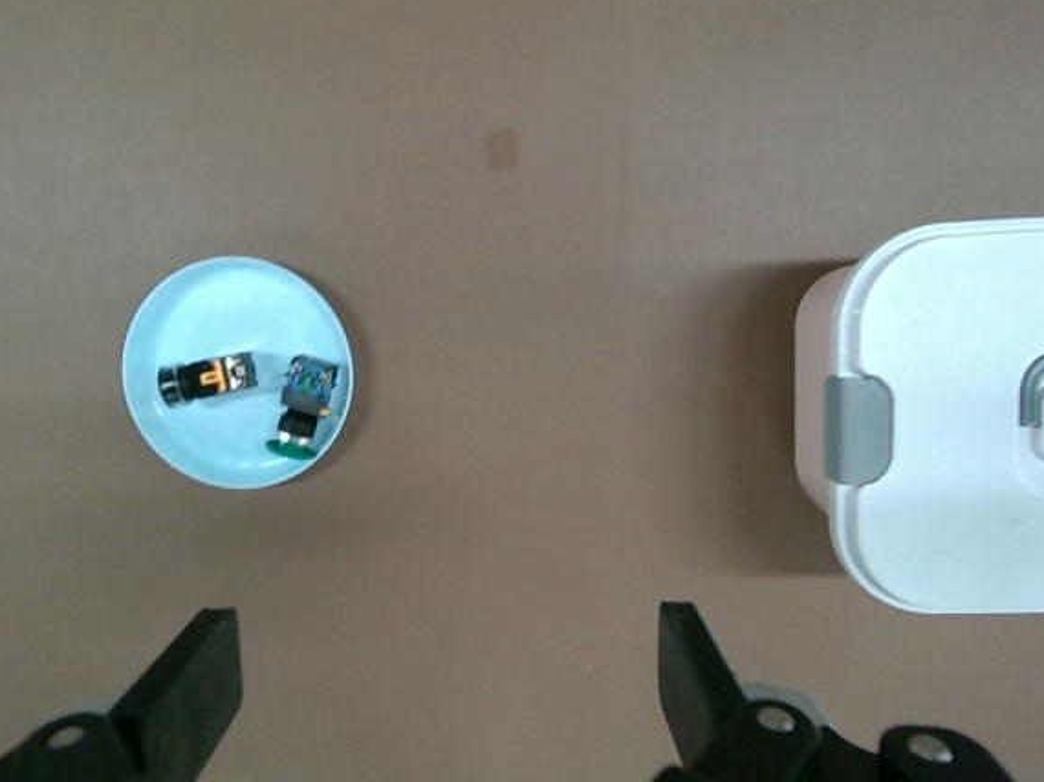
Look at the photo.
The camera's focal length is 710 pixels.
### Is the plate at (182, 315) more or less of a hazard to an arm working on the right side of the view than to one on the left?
less

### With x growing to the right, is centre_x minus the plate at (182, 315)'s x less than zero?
no

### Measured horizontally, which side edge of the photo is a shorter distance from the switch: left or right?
left

